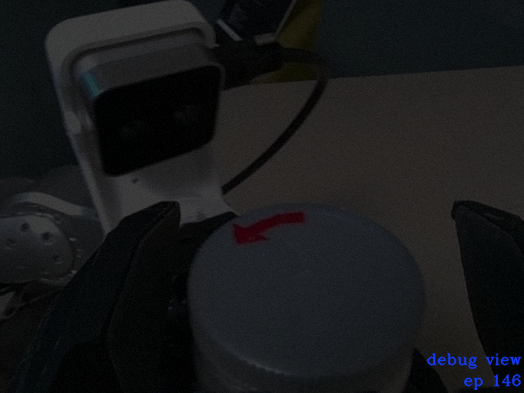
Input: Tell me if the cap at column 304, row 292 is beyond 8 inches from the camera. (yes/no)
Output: No.
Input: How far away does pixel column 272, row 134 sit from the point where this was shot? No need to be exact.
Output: Approximately 22 inches.
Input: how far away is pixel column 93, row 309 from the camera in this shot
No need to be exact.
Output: Approximately 3 inches.
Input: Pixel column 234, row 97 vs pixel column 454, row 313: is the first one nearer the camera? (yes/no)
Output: No.
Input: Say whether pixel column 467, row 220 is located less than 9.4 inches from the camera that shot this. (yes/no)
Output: Yes.
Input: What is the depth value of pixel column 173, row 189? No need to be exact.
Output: Approximately 8 inches.
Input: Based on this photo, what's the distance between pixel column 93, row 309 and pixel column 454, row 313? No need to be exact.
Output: Approximately 11 inches.
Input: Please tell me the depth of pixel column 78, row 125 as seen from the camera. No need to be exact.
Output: Approximately 6 inches.
